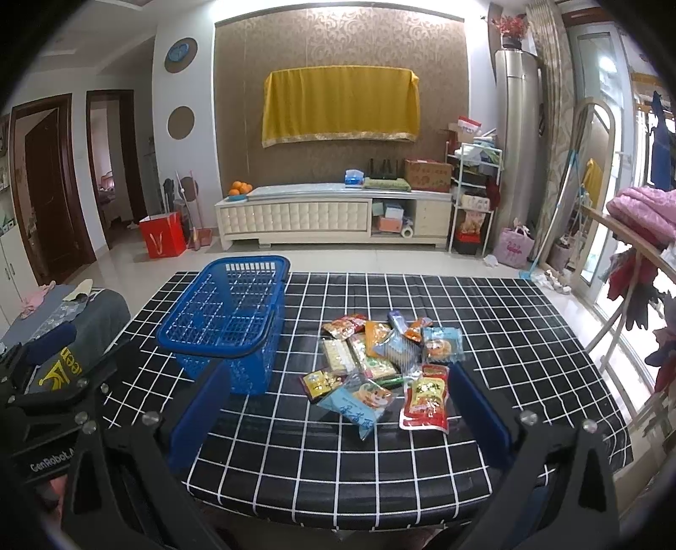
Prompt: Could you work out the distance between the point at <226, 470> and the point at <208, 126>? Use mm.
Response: 2273 millimeters

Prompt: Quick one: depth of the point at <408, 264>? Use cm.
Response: 163.5 centimeters

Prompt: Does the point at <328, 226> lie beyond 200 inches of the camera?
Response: no

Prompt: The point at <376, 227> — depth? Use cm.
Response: 181.7 centimeters

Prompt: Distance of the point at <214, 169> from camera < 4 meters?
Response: yes

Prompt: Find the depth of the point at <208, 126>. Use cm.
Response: 163.3 centimeters

